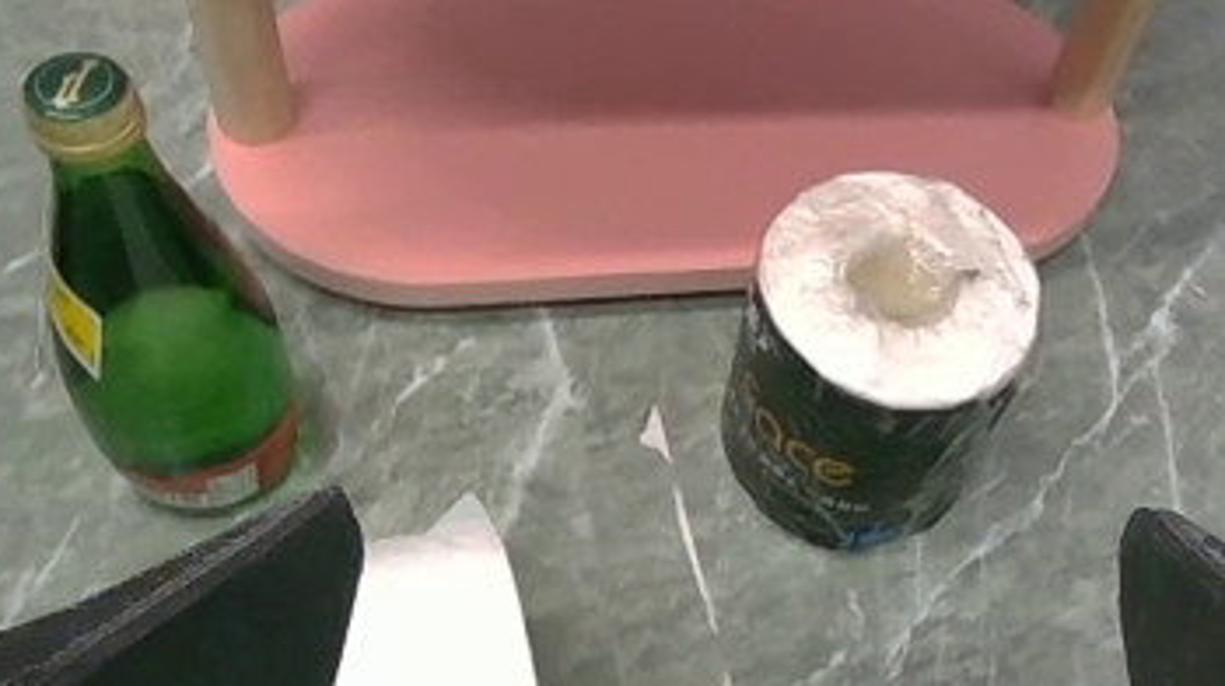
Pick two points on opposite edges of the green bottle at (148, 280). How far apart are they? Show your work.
True size ≈ 5.6 cm
Opposite edges: (51, 329), (227, 241)
Size in pixels = √((227 − 51)² + (329 − 241)²) = 197 px
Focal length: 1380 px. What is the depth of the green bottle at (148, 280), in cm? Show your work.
Distance = focal length × true size / size in pixels = 1380 × 5.6 / 197 = 39.2 cm
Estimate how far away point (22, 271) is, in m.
0.537
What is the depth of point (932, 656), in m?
0.502
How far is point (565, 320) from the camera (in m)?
0.562
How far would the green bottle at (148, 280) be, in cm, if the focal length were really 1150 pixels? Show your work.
Distance = focal length × true size / size in pixels = 1150 × 5.6 / 197 = 32.7 cm
